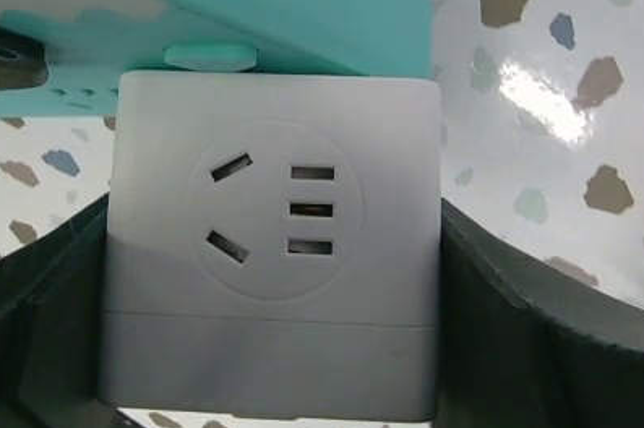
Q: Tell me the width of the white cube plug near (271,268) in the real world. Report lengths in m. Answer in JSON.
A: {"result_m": 0.056}
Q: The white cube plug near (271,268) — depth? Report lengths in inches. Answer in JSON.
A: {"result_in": 4.2}
